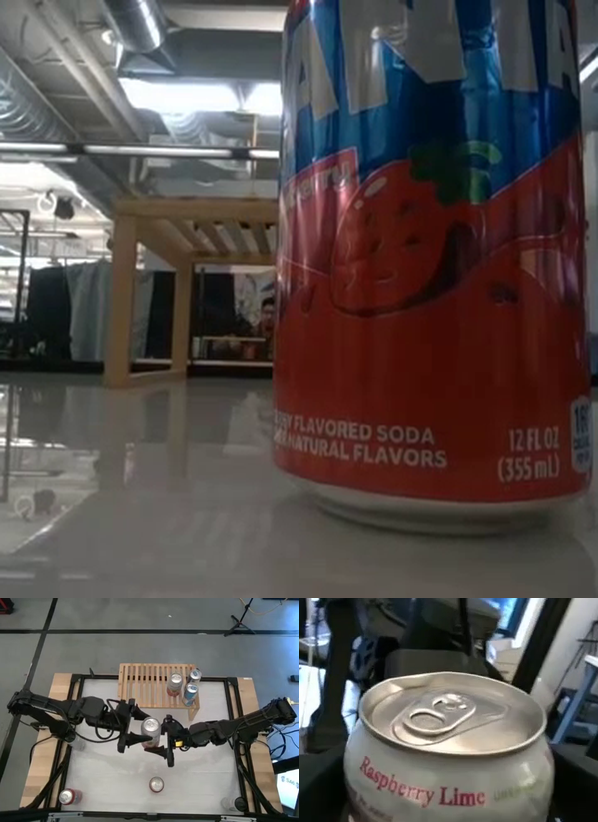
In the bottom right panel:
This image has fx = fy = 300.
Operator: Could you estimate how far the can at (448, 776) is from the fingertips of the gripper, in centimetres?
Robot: 3.6 centimetres
